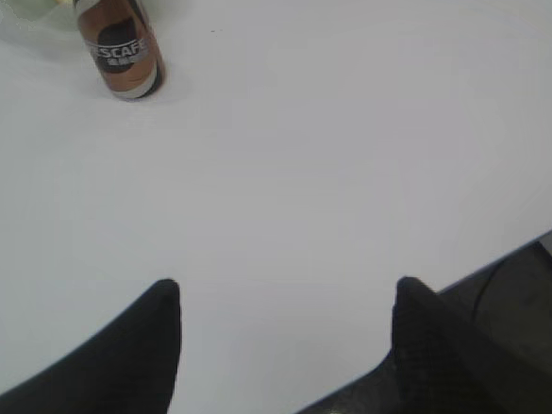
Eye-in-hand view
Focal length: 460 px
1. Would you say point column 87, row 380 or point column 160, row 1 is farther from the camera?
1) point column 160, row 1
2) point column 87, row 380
1)
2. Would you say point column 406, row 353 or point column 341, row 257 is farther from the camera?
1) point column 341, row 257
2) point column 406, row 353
1)
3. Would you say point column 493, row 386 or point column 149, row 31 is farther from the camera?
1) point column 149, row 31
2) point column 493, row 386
1)
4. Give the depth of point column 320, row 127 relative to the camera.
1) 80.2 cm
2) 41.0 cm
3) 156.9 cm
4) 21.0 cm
2)
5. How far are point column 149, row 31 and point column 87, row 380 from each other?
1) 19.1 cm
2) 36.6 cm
2)
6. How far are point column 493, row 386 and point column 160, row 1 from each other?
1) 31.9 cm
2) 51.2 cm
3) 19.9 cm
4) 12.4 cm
2)
